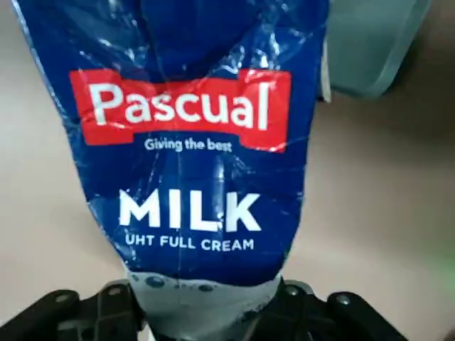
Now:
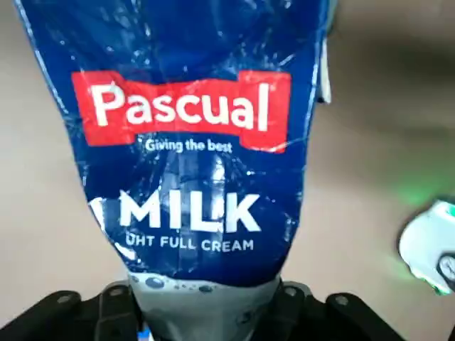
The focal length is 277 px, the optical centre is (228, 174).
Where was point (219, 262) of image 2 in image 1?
moved
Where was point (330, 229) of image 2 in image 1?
hidden
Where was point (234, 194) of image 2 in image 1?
moved
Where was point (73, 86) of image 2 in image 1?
moved
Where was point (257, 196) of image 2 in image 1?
moved
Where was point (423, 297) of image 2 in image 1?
out of view
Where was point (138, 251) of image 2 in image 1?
moved
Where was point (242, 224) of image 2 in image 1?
moved
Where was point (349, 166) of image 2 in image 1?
[390, 254]
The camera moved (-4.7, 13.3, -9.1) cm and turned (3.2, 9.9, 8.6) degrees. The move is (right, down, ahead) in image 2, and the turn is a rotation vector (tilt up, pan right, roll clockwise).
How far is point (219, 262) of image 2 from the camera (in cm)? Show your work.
Match in image 1: it moved, so can't triangulate
Depth ≈ 8.2 cm
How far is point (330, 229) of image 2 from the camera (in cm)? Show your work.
Match in image 1: hidden, so can't triangulate
Depth ≈ 59.2 cm
